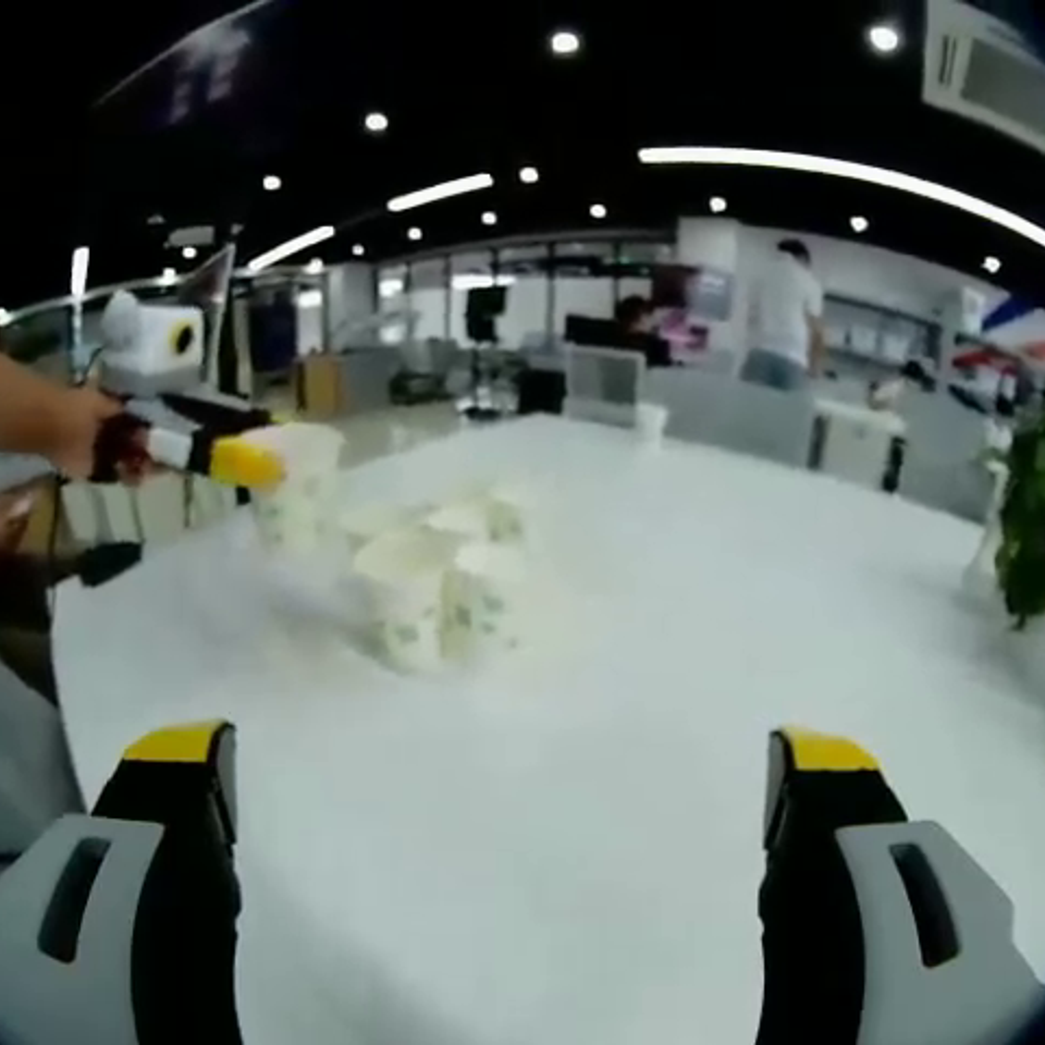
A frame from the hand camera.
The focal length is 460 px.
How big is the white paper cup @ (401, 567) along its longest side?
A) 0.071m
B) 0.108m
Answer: B)
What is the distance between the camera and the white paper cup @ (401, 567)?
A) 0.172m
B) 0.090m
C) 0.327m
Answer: C)
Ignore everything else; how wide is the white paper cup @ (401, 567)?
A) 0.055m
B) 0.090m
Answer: A)
